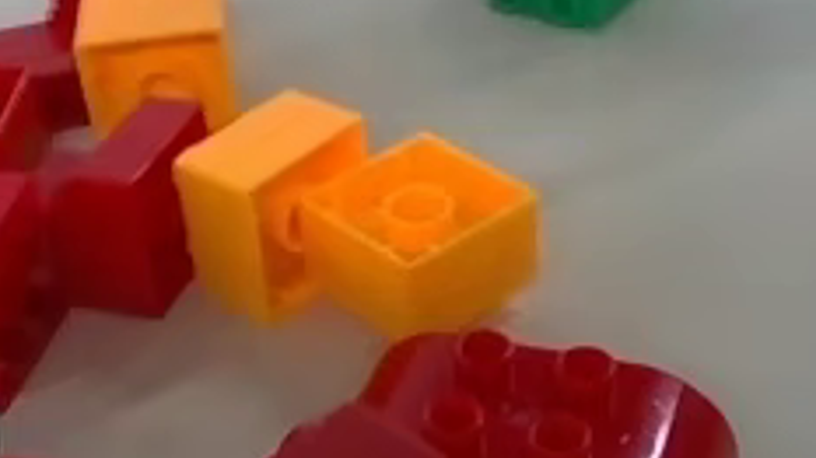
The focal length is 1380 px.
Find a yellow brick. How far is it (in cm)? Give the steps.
Position in the image: (418, 239)
Opposite edges: (331, 292), (521, 186)
Apparent span = sqrt((521 - 331)**2 + (292 - 186)**2) = 218 px
True span ~ 3.7 cm
Distance from the camera = focal length * true span / apparent span = 1380 * 3.7 / 218 = 23.4 cm
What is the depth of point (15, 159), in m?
0.270
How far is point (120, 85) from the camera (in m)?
0.279
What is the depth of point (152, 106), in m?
0.254
